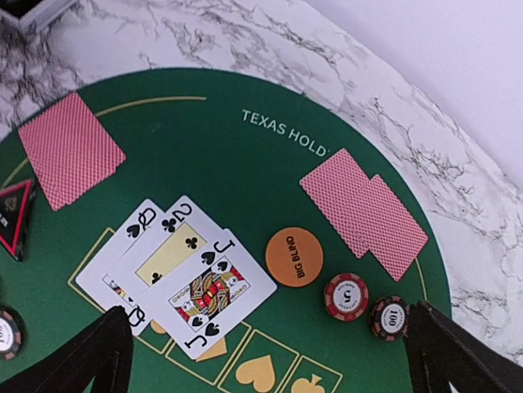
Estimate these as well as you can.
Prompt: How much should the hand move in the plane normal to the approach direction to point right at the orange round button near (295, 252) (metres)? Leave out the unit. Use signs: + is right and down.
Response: [0.022, 0.087]

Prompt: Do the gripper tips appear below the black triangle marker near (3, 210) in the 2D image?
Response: yes

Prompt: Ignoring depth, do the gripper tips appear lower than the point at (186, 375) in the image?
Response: no

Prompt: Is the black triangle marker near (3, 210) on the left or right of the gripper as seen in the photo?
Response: left

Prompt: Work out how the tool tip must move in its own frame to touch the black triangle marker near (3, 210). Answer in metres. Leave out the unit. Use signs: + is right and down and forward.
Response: [-0.208, 0.029, 0.099]

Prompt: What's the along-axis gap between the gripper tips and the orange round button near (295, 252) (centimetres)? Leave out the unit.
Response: 13.6

